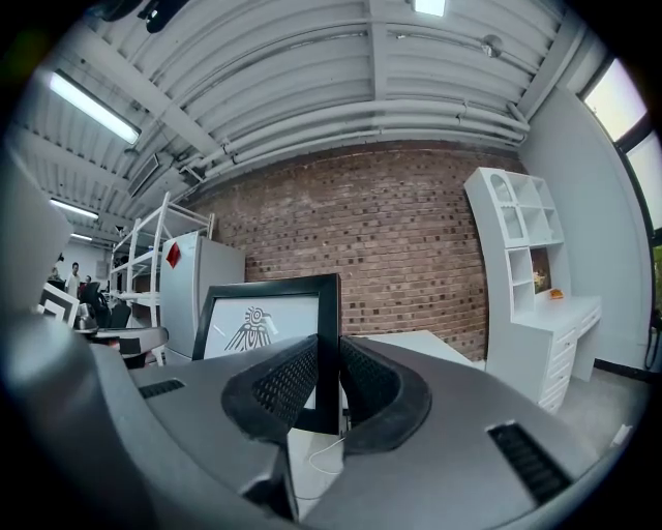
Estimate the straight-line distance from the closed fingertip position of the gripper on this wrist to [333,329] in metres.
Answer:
0.01

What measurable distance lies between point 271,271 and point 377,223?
3.303 ft

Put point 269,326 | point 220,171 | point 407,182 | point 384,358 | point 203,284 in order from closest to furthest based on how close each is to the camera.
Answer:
point 384,358, point 269,326, point 203,284, point 407,182, point 220,171

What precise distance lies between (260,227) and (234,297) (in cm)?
149.0

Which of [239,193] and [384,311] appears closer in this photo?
[384,311]

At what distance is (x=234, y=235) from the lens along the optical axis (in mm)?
1503

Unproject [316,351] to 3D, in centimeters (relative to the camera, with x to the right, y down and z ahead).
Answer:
(-1.1, 6.4, 10.4)

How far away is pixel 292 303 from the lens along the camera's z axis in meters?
0.12

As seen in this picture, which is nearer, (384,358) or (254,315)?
(384,358)

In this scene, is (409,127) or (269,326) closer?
(269,326)

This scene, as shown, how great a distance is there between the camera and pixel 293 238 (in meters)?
1.36

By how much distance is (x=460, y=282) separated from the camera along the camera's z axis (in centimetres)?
103.7

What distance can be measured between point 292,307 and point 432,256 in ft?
4.27

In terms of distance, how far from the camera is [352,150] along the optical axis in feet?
4.52

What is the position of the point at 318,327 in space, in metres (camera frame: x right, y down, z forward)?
(-0.010, 0.049, 0.113)

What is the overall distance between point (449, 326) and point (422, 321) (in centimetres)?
24.0

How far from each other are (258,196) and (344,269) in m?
1.20

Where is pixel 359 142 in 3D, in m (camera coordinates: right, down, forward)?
(0.297, -1.242, 1.375)

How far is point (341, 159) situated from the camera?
1381mm

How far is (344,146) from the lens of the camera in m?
1.40

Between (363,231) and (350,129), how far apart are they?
0.98 m

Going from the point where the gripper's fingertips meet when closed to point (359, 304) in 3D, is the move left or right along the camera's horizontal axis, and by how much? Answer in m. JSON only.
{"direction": "right", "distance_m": 0.229}

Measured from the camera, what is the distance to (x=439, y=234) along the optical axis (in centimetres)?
112.2

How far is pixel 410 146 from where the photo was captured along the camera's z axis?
1.27m

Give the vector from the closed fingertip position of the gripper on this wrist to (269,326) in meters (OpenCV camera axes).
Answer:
(-0.044, 0.001, 0.014)

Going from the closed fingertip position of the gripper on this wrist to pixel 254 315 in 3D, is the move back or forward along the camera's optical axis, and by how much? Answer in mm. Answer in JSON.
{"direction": "forward", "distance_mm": 20}

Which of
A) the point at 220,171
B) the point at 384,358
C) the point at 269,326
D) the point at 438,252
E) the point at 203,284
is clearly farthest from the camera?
the point at 220,171
